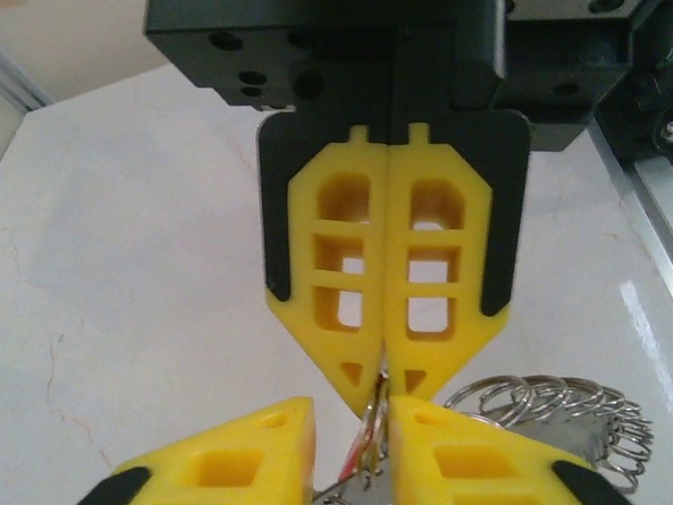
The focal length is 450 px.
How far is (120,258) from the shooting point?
444 millimetres

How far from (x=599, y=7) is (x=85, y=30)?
76.2 cm

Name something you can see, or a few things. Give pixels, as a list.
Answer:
- keyring [547,407]

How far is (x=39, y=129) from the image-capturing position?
0.656 m

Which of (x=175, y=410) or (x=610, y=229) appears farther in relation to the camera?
(x=175, y=410)

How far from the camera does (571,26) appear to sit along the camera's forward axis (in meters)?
0.100

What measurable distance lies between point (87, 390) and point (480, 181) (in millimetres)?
388

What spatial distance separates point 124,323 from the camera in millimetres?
395

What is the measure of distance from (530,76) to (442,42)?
0.035m

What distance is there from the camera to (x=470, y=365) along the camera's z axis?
278 millimetres

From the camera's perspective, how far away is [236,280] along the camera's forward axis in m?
0.380

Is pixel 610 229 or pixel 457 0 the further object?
pixel 610 229

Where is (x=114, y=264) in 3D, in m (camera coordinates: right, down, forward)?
(-0.220, 0.012, 0.442)

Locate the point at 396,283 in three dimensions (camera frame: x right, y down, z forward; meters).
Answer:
(0.012, 0.006, 0.092)

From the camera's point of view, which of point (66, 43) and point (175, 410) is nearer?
point (175, 410)

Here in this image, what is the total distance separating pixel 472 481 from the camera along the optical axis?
0.059 metres

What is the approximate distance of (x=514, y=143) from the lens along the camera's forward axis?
8.2cm

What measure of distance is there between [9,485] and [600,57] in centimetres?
45.3
